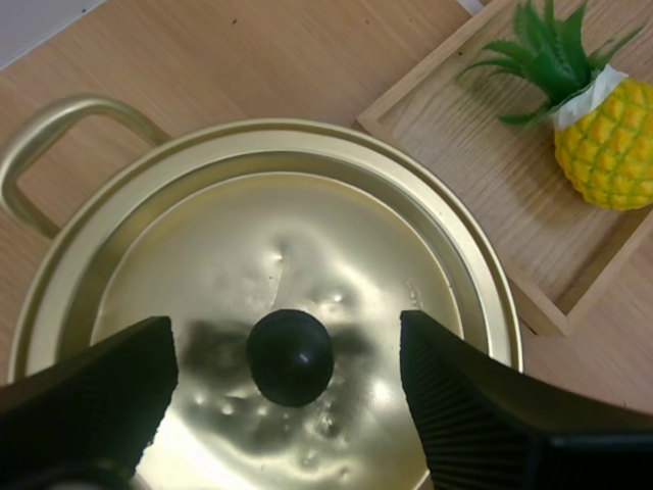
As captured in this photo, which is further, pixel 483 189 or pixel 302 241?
pixel 483 189

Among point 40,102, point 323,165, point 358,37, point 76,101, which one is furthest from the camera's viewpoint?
point 358,37

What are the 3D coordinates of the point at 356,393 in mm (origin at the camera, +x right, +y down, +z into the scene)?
(8, 51, 134)

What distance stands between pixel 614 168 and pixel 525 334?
10.0cm

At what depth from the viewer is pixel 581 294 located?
215 millimetres

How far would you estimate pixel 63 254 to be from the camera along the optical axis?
12.3 centimetres

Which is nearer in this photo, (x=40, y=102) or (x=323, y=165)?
(x=323, y=165)

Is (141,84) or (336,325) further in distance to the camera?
(141,84)

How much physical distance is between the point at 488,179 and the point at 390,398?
0.487 ft

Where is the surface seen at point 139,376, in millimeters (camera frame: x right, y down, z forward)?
(-48, 33, 98)

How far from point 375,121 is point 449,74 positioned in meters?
0.067

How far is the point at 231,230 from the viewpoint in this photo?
138 mm

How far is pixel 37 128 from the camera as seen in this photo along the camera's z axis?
11.4cm

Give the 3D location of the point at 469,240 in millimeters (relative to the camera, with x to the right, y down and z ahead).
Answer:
(52, -1, 152)

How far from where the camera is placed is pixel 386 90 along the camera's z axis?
238mm

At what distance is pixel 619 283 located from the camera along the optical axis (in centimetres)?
24.3

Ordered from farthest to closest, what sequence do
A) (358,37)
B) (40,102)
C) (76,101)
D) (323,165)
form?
(358,37), (40,102), (323,165), (76,101)

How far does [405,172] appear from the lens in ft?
0.498

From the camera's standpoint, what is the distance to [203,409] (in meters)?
0.126

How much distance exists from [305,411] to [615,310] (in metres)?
0.212

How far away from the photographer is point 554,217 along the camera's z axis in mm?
234

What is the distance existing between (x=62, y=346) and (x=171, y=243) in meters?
0.045

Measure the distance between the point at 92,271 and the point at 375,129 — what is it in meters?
0.145
